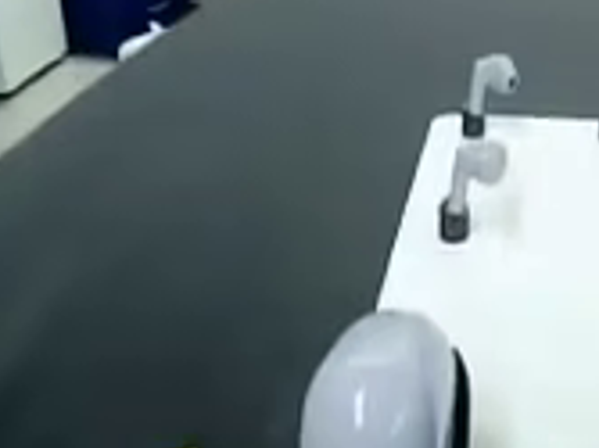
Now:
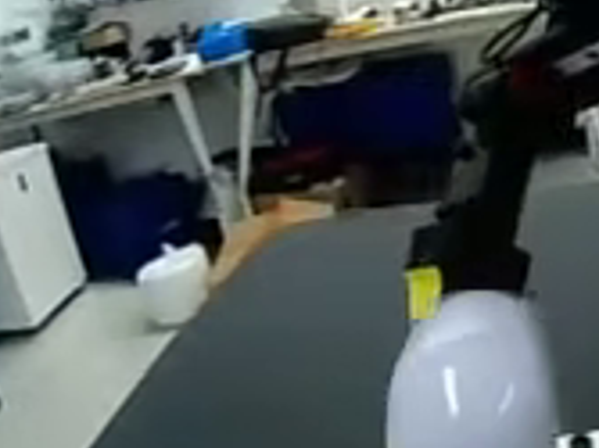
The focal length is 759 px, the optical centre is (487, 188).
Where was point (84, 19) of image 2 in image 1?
out of view
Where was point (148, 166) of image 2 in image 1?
out of view
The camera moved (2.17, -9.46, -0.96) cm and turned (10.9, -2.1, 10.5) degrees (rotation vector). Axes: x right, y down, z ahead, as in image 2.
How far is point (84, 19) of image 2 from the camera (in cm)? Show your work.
Same point in image 1: out of view, so can't triangulate
Depth by eye ≈ 313.7 cm
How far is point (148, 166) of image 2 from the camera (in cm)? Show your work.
Same point in image 1: out of view, so can't triangulate
Depth by eye ≈ 310.6 cm
